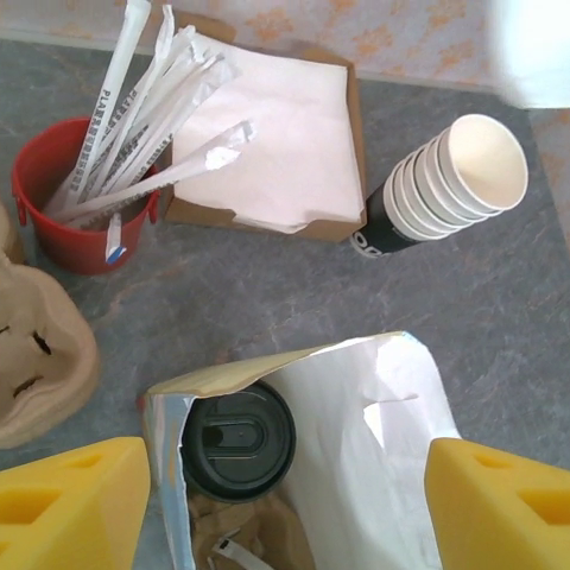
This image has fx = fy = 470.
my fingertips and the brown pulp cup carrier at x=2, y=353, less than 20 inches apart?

Yep.

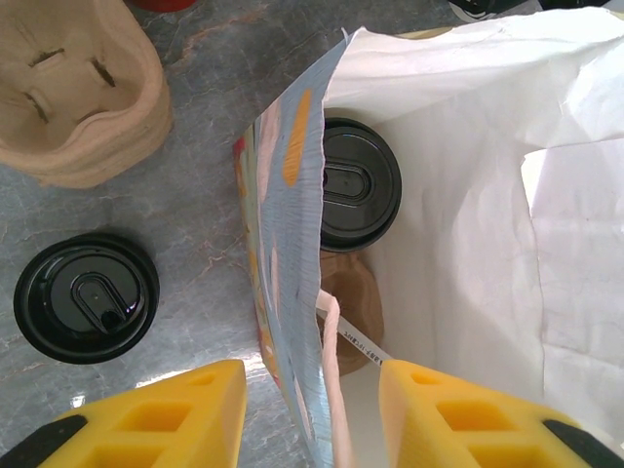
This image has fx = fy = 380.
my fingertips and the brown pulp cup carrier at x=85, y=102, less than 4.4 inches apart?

Nope.

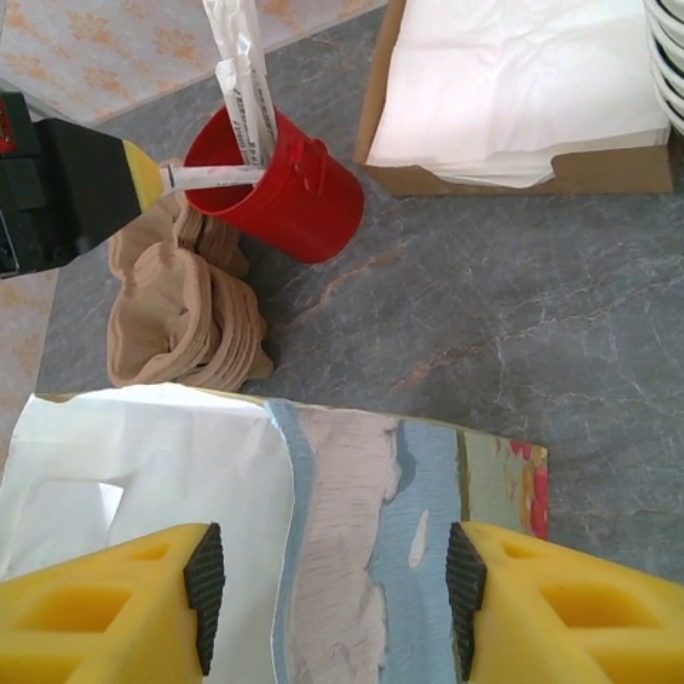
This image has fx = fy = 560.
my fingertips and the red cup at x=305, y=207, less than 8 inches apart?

Nope.

